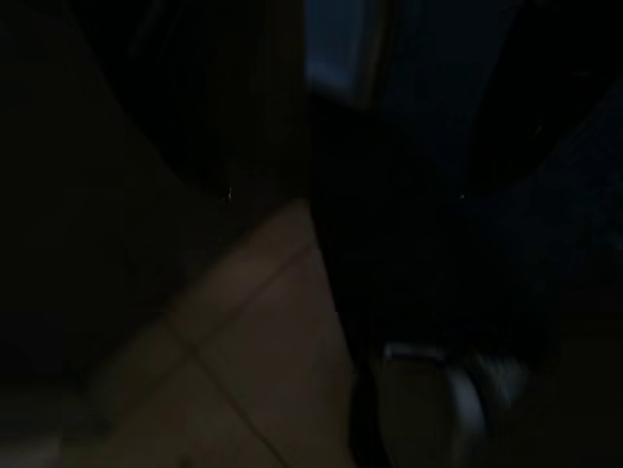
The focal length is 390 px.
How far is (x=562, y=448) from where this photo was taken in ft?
0.268

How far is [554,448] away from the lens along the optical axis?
0.272ft

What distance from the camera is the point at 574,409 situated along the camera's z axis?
8.1cm

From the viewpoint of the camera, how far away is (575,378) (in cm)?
8.3

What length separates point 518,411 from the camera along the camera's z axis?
93mm

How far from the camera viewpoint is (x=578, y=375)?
0.270 feet
